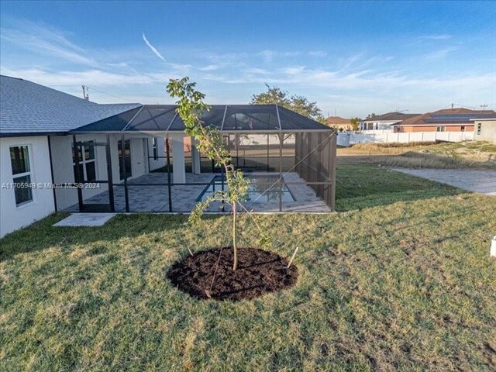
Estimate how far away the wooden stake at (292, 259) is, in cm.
484.8
